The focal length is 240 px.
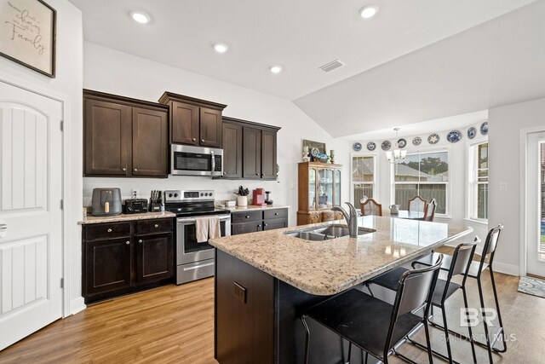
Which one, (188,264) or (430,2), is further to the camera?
(188,264)

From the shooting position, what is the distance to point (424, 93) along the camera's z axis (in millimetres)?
3744

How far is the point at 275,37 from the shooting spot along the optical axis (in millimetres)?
2926

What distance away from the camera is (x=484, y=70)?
10.1 ft

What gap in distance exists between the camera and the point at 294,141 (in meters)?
5.16

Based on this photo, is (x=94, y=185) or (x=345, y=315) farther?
(x=94, y=185)

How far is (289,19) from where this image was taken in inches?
103

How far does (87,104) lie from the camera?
274cm

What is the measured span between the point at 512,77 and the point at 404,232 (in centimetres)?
282

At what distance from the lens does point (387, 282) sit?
64.9 inches

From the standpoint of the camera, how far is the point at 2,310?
1890mm

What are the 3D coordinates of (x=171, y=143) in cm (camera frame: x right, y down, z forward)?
(-134, -51, 325)

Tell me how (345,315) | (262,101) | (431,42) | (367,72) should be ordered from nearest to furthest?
(345,315) < (431,42) < (367,72) < (262,101)

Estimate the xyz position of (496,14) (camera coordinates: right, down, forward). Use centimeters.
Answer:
(228, -169, 247)

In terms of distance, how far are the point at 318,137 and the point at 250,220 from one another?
110 inches

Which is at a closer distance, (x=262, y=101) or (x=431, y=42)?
(x=431, y=42)

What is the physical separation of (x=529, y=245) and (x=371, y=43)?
11.8ft

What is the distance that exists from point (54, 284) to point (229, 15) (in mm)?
3123

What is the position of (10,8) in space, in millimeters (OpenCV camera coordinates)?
(-2036, -1344, 1896)

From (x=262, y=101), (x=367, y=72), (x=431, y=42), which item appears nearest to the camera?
(x=431, y=42)

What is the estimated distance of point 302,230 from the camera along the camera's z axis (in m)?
2.06

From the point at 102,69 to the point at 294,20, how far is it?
2.50 metres

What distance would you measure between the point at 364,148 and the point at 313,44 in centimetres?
409
